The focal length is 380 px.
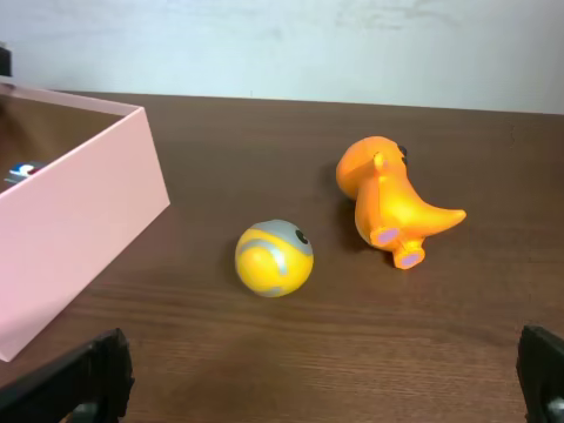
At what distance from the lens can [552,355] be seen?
0.237ft

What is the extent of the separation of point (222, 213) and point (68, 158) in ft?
0.482

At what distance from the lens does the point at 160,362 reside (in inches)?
10.27

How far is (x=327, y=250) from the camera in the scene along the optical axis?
0.338 meters

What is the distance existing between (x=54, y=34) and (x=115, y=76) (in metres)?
0.097

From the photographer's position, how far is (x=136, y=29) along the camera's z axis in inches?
22.54

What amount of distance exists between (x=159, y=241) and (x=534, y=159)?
1.464ft

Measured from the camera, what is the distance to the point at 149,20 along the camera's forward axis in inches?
22.10

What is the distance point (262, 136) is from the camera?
50.9 centimetres

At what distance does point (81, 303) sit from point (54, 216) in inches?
2.85

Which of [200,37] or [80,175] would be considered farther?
[200,37]

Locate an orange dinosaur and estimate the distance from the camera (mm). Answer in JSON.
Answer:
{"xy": [394, 206], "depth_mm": 302}

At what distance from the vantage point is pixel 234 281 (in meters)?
0.314

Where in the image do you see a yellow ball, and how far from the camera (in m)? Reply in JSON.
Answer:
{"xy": [274, 259], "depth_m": 0.279}

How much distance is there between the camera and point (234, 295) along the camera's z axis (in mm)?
303

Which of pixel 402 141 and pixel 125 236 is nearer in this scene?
pixel 125 236

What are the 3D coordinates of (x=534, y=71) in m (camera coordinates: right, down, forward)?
(0.370, -0.206, 0.525)

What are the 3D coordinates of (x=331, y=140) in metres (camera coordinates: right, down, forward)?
(0.066, -0.093, 0.497)

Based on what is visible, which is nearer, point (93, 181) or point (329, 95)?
point (93, 181)
